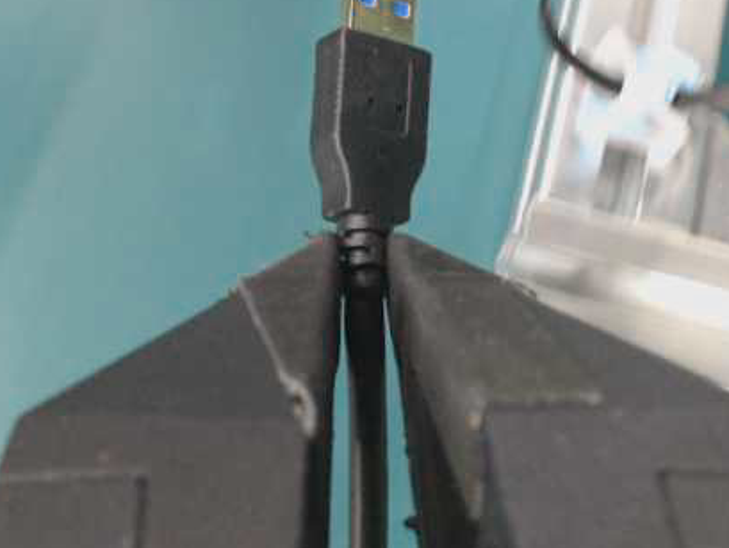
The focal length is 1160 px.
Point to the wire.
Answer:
[371, 129]

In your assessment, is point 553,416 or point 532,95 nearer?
point 553,416

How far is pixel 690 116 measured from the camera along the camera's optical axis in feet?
0.73

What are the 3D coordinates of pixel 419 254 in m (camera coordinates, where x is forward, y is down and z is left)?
(0.140, -0.002, -0.007)

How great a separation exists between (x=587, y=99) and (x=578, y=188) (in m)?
0.02

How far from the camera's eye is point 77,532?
6.9 centimetres

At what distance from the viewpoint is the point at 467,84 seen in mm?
255

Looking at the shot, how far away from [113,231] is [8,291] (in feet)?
0.08

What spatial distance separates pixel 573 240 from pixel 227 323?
4.68 inches

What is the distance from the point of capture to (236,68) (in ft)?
0.83

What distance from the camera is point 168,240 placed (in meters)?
0.24

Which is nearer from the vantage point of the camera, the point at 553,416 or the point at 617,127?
the point at 553,416

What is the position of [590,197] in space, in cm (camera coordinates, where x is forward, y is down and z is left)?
(21.9, -1.4, -4.2)

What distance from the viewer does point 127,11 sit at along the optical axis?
0.836 ft

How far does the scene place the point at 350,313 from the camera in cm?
15.5

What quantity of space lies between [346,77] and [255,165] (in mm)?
89

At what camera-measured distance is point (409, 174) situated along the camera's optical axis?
0.16 m
